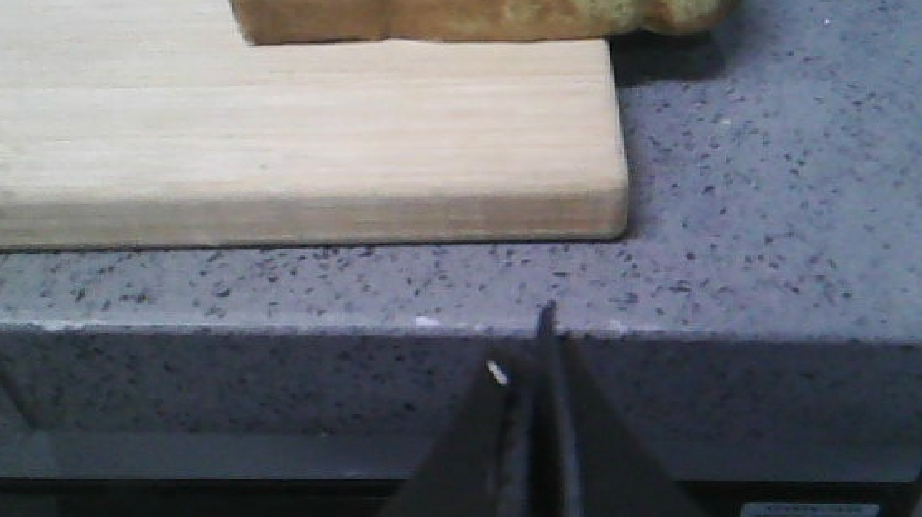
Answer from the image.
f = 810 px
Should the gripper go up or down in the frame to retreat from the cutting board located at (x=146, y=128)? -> down
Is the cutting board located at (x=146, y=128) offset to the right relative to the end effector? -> No
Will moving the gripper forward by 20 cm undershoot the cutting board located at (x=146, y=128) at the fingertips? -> No
